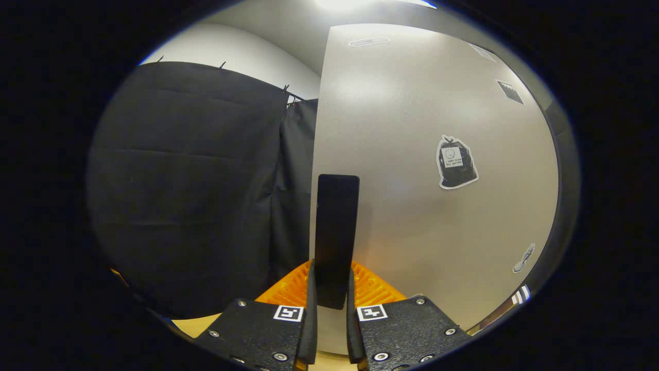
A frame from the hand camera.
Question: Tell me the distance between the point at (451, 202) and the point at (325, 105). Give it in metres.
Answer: 0.182 m

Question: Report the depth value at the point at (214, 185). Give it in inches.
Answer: 18.1 in

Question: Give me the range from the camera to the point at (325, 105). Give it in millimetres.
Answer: 175 mm

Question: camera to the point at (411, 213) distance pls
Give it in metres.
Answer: 0.136 m

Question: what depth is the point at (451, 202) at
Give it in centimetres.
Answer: 12.1 cm

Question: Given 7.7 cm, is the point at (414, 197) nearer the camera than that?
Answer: no

